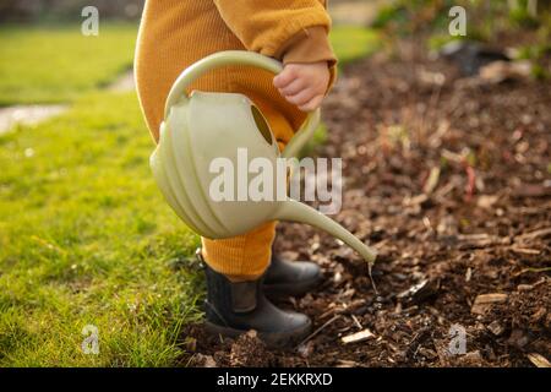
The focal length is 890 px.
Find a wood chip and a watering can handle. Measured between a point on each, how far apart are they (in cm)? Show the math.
Wood chip: pixel (487, 301), depth ≈ 135.6 cm
Watering can handle: pixel (240, 60), depth ≈ 111.7 cm
Offset across the image ≈ 49.5 cm
Depth offset = 135.6 - 111.7 = 23.9 cm
Distance = √(offset across the image² + depth offset²) = √(49.5² + 23.9²) = 55.0 cm
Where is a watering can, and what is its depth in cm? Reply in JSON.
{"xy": [223, 139], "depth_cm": 112.6}
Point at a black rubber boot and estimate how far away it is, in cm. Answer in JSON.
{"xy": [250, 311], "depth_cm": 139.7}
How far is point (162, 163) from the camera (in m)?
1.135
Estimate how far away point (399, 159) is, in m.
2.066
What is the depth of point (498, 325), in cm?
130.0
